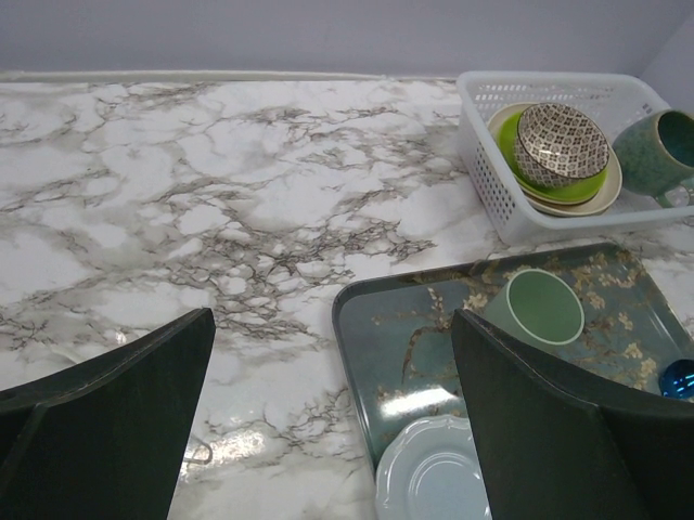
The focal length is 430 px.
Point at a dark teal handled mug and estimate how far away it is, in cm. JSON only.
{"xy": [654, 151], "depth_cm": 54.9}
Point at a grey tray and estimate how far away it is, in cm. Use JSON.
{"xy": [392, 322], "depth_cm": 47.8}
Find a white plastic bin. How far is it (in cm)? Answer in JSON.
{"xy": [615, 100], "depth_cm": 67.7}
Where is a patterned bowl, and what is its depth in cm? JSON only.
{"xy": [560, 146], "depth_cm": 55.4}
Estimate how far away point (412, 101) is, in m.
0.694
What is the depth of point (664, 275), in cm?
60.3
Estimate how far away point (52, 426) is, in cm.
7.1
